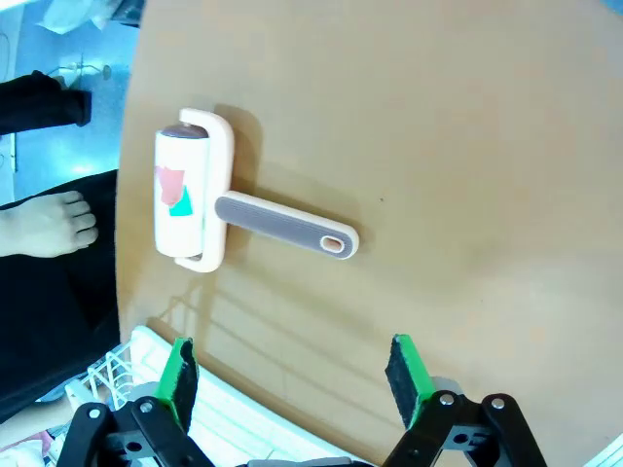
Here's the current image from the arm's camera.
closer one (the roller at pixel x=238, y=215, pixel x=601, y=218) = Pixel x=601, y=218.
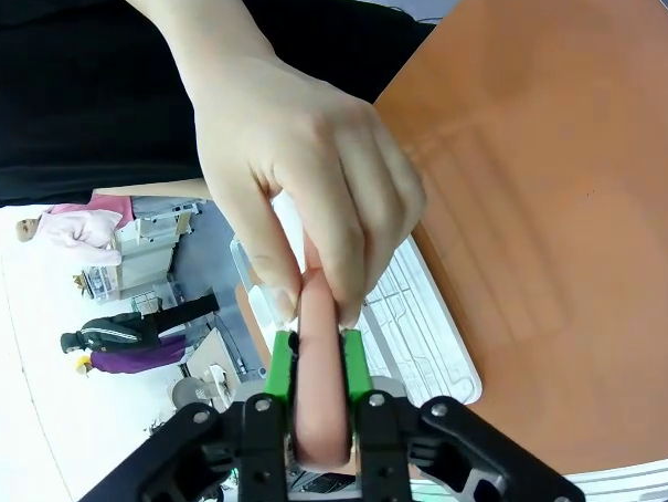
closer one (pixel x=441, y=354, the pink handle at pixel x=320, y=403) = The pink handle at pixel x=320, y=403.
